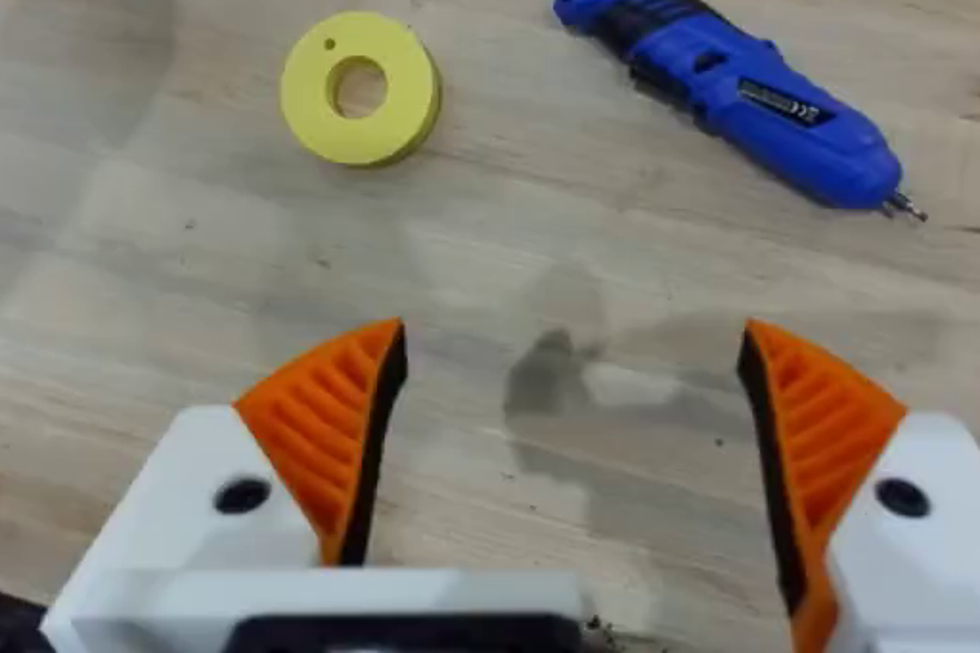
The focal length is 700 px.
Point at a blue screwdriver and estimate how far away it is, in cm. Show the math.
Pixel: (728, 89)
Edge pixels: (720, 137), (778, 49)
Span in pixels = sqrt((778 - 720)**2 + (137 - 49)**2) = 105 px
True span ~ 5.4 cm
Depth = focal length * true span / span in pixels = 700 * 5.4 / 105 = 36.0 cm
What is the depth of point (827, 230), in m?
0.398
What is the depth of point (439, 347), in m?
0.411
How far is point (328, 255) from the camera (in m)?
0.417
